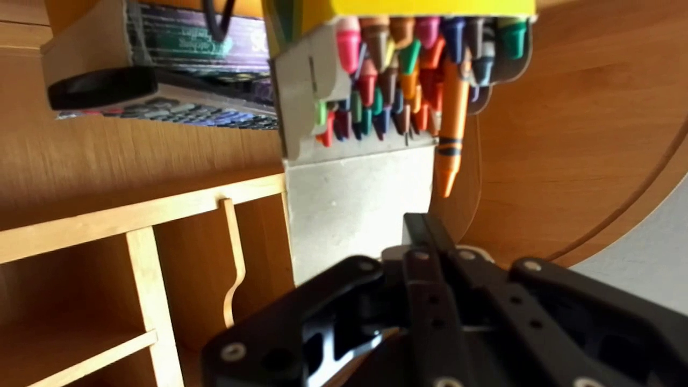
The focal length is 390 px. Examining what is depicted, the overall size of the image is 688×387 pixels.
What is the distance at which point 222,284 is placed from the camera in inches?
13.32

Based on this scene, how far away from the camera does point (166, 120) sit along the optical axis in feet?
0.66

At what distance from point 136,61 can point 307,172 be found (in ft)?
0.25

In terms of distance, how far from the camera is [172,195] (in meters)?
0.29

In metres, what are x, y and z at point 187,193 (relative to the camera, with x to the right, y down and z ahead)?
(-0.119, -0.001, 0.294)

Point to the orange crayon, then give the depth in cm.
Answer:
(454, 113), 13.6 cm

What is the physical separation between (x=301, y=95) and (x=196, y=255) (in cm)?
27.3

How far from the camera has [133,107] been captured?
15.8 cm

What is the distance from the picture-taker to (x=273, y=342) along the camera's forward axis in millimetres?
89

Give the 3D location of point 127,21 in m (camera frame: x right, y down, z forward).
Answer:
(-0.081, -0.064, 0.145)

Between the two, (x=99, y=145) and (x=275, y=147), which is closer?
(x=99, y=145)

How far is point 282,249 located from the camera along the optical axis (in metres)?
0.38

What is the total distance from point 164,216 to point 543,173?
439 mm

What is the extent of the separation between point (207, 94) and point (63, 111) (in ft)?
0.18

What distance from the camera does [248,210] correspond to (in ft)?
1.30

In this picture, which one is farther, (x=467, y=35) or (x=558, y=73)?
(x=558, y=73)

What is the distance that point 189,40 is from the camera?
0.17m

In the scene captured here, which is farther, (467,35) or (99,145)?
(99,145)
